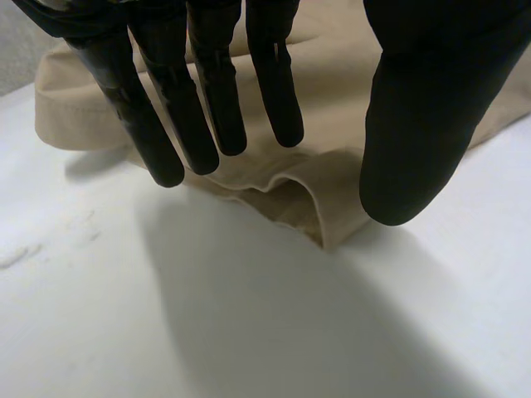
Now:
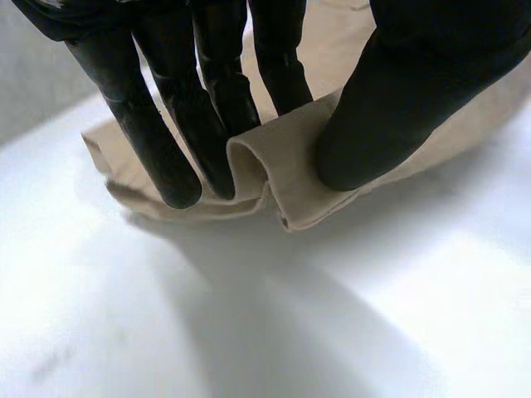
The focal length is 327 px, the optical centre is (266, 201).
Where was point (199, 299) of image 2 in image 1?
[188, 206]
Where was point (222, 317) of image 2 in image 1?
[209, 225]
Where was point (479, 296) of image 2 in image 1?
out of view
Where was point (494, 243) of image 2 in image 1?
out of view
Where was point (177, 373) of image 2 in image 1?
[144, 277]
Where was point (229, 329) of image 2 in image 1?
[214, 237]
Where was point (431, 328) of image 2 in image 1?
[486, 255]
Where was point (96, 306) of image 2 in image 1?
[80, 207]
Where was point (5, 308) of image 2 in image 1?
out of view
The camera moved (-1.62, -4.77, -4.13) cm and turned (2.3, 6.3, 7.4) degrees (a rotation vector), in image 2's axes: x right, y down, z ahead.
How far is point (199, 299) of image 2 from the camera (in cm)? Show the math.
Match in image 1: (188, 206)
Lens distortion: small
With the camera's turn undone = (188, 206) rotated by (-2.3, -6.3, -7.4) degrees = (151, 232)
Parallax in y = 232 - 299 = -67 px
Pixels from centre = 232 - 201 = 31 px
Depth = (focal length * move down - pixels from centre * move ahead) / parallax = (327 * (-4.77) - 31 * (-4.13)) / (-67) = (-1559.79 - (-128.03)) / (-67) = -1431.76 / (-67) = 21.4 cm
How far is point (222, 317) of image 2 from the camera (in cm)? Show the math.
Match in image 1: (209, 225)
Lens distortion: small
With the camera's turn undone = (209, 225) rotated by (-2.3, -6.3, -7.4) degrees = (175, 249)
Parallax in y = 249 - 317 = -68 px
Pixels from centre = 249 - 201 = 48 px
Depth = (focal length * move down - pixels from centre * move ahead) / parallax = (327 * (-4.77) - 48 * (-4.13)) / (-68) = (-1559.79 - (-198.24)) / (-68) = -1361.55 / (-68) = 20.0 cm
